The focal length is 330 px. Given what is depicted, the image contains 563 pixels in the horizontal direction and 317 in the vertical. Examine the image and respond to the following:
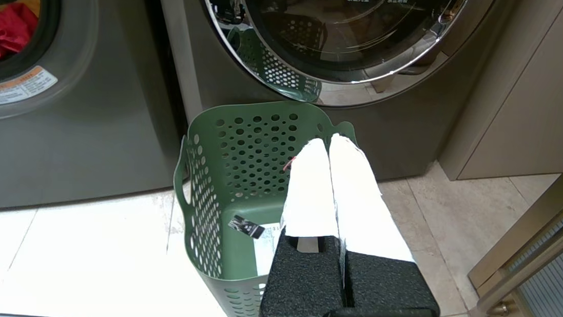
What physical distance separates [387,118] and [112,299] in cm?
72.5

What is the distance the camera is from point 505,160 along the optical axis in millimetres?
907

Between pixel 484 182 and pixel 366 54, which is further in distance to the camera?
pixel 484 182

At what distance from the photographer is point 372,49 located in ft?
2.116

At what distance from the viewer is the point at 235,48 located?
61.2 centimetres

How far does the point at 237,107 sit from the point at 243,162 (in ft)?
0.493

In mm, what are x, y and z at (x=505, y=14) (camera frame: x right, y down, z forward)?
(447, -286, 631)

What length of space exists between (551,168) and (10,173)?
1450mm

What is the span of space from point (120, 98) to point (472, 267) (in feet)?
2.908

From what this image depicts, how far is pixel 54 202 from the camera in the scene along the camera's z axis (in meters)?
0.860

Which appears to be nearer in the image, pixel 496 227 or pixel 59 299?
pixel 59 299

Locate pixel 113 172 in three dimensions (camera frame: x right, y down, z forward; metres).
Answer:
(-0.407, 0.035, 0.828)

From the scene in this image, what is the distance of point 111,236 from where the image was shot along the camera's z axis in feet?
2.694

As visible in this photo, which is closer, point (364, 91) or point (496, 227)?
point (364, 91)

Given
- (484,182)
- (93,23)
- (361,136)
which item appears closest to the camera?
(93,23)

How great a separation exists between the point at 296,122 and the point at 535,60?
531mm

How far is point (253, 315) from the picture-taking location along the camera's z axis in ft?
1.958

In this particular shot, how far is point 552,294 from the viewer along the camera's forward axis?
54.7 centimetres

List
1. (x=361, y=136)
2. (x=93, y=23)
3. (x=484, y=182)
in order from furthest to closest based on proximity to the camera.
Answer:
(x=484, y=182)
(x=361, y=136)
(x=93, y=23)

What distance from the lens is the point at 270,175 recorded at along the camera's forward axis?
2.757 feet

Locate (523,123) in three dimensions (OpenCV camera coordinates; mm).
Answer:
(621, -91, 808)

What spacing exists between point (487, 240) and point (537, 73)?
42.4 centimetres

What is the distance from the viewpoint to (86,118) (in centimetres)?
71.1
